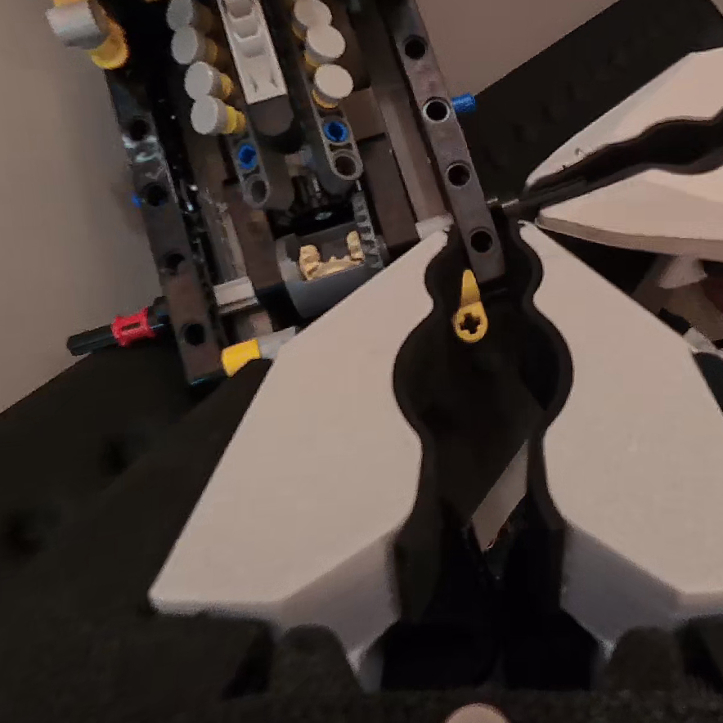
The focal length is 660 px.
(1) the camera and the surface at (517, 422) less than 0.46 m apart?
Solution: Yes.
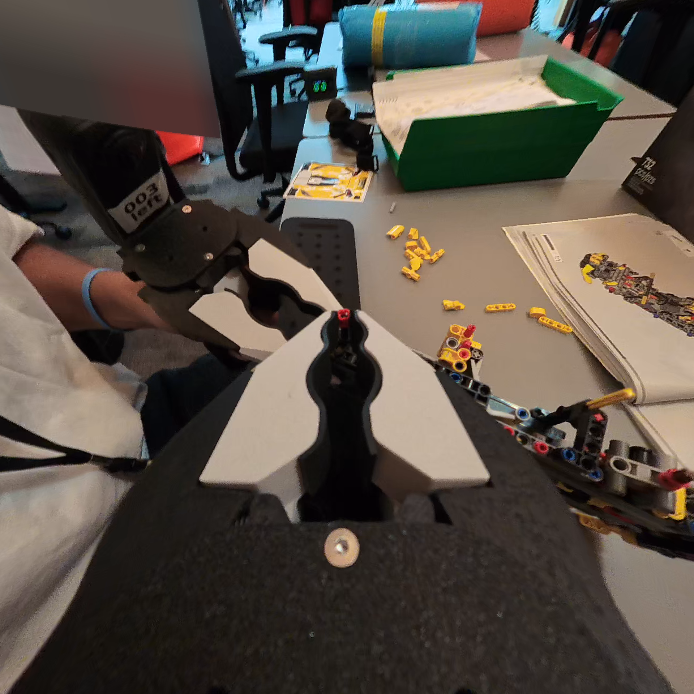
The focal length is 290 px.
(2) the camera and the surface at (323, 265) less than 0.1 m apart?
Solution: No.
